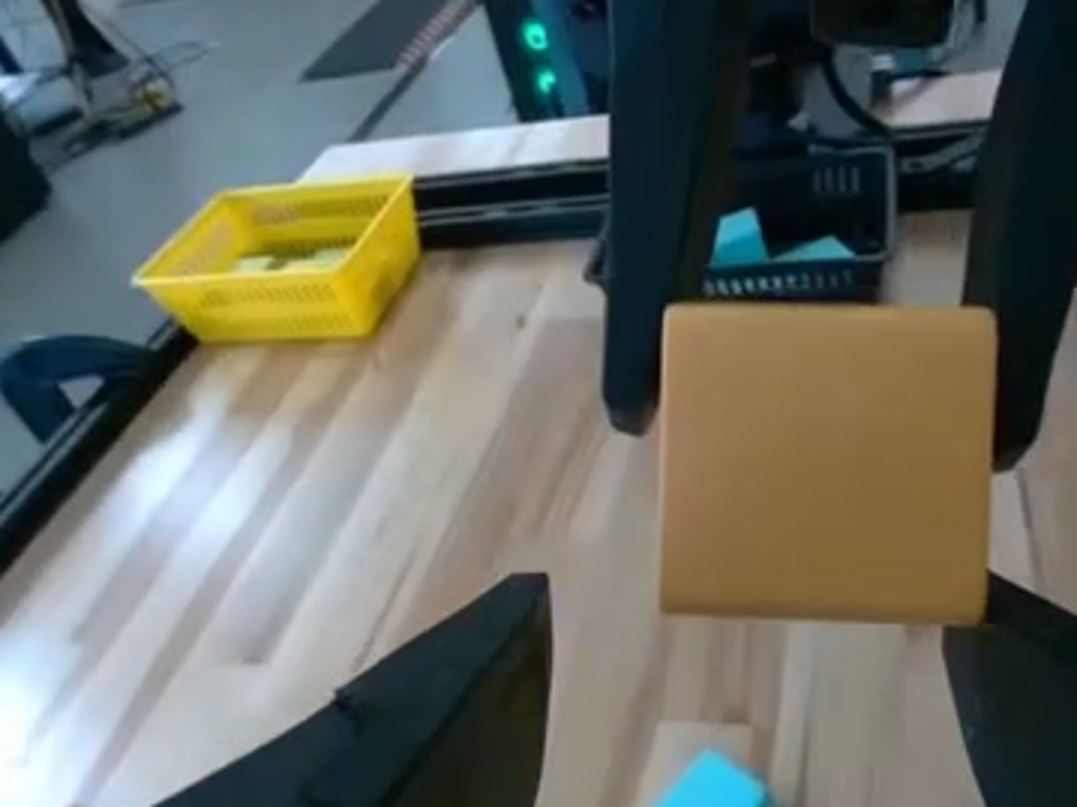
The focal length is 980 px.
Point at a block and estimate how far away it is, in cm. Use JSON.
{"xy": [823, 397], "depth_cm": 10.0}
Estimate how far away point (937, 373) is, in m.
0.100
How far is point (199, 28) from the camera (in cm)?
424.7
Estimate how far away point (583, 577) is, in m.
0.413
